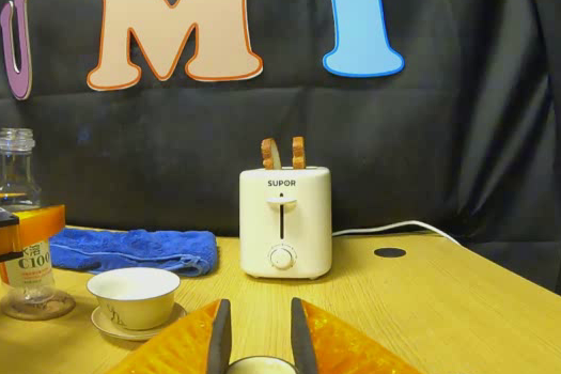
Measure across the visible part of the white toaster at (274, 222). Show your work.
Actual size ≈ 12.4 cm
Endpoints: (239, 222), (330, 222)
Size in the image = 330 − 239 = 91 px
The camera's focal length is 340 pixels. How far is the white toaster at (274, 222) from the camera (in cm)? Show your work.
Depth = focal length × actual size / size in the image = 340 × 12.4 / 91 = 46.3 cm
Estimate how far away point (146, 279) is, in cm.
31.4
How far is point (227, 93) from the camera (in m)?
0.67
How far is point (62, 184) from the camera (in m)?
0.72
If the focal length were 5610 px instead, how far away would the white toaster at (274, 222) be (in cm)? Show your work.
Depth = focal length × actual size / size in the image = 5610 × 12.4 / 91 = 764.4 cm
